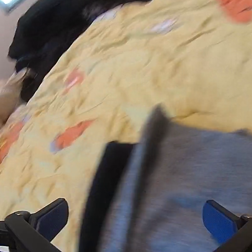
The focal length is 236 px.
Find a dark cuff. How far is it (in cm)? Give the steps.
Position in the image: (106, 182)
Opposite edges: (86, 199), (109, 207)
Apparent size = √((109 − 86)² + (207 − 199)²) = 24 px
Actual size ≈ 2.4 cm
Distance = focal length × actual size / apparent size = 236 × 2.4 / 24 = 23.6 cm
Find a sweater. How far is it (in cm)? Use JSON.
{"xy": [251, 182], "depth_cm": 18.1}
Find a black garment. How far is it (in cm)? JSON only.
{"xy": [84, 14], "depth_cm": 70.0}
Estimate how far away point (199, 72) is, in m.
0.299
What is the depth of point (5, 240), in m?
0.073
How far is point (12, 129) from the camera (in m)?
0.597
